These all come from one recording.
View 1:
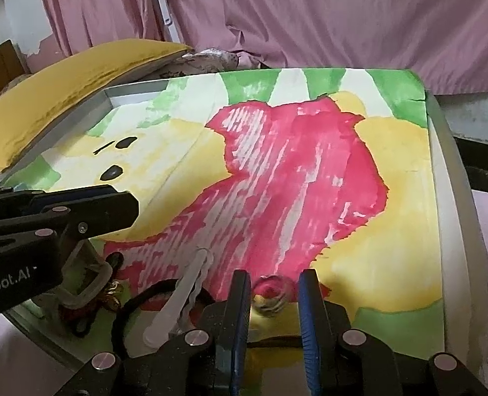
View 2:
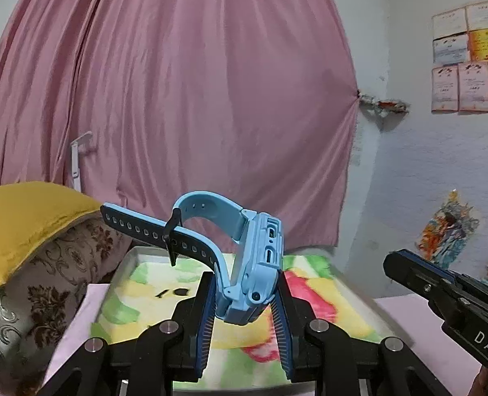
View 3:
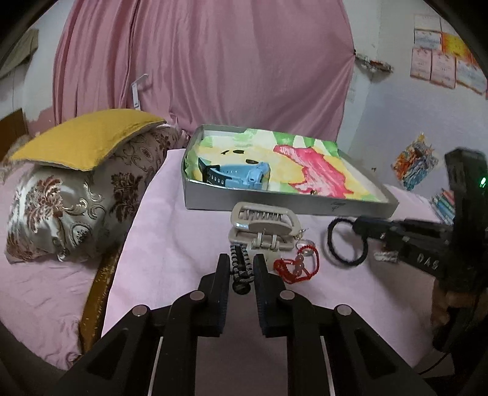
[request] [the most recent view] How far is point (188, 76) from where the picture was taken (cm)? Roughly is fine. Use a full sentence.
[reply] Looking through the camera, point (188, 76) is about 99 cm away.
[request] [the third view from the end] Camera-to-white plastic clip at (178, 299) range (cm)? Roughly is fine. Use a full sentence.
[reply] The estimated depth of the white plastic clip at (178, 299) from the camera is 14 cm.
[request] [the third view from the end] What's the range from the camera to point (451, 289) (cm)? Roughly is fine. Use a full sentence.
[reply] The depth of point (451, 289) is 11 cm.
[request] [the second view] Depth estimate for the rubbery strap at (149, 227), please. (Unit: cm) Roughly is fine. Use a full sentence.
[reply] The camera is separated from the rubbery strap at (149, 227) by 12 cm.
